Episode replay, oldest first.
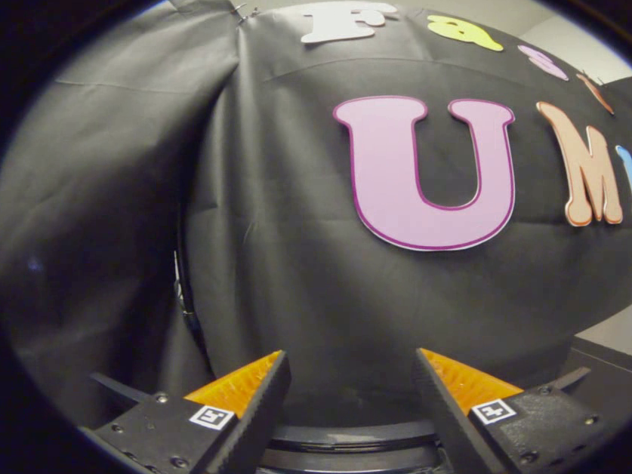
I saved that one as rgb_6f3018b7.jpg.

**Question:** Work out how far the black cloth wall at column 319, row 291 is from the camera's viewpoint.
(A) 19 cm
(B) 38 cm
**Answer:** (B) 38 cm

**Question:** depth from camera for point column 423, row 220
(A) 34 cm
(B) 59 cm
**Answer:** (A) 34 cm

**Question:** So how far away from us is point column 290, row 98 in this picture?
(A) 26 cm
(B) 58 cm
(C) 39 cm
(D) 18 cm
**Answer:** (C) 39 cm

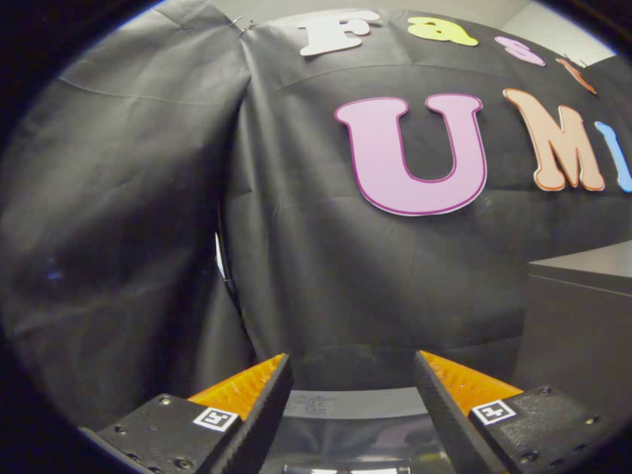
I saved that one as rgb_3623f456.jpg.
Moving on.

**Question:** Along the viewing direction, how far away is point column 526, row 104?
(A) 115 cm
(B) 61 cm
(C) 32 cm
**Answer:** (C) 32 cm

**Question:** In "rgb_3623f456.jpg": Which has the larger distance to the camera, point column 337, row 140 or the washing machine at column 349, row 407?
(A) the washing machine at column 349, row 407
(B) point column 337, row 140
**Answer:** (B) point column 337, row 140

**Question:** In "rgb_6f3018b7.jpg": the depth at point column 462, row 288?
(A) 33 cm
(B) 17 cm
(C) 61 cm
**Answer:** (A) 33 cm

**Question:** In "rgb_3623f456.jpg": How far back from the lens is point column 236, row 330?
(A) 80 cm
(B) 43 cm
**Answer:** (B) 43 cm

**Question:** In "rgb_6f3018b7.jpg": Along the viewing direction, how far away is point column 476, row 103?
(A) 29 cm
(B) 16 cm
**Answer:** (A) 29 cm

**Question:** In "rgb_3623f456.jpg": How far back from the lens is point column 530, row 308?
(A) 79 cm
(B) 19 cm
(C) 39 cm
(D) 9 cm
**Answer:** (B) 19 cm

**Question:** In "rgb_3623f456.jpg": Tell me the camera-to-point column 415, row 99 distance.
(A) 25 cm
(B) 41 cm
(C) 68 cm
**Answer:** (B) 41 cm

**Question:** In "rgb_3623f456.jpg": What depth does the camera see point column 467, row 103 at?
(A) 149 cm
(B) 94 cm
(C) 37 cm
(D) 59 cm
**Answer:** (C) 37 cm

